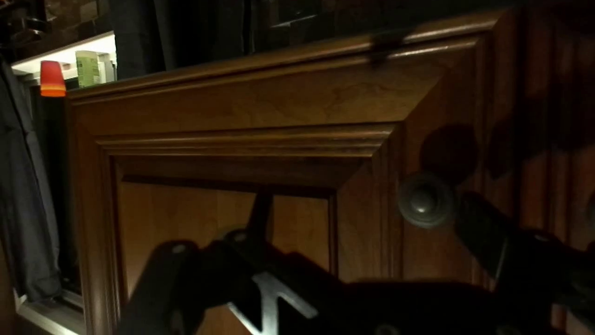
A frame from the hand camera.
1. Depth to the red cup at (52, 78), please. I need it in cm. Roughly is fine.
around 123 centimeters
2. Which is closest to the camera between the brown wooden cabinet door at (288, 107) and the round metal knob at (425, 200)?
the round metal knob
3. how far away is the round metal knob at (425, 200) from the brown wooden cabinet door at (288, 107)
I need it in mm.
around 112 millimeters
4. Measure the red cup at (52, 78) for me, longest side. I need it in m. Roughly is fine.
around 0.13 meters
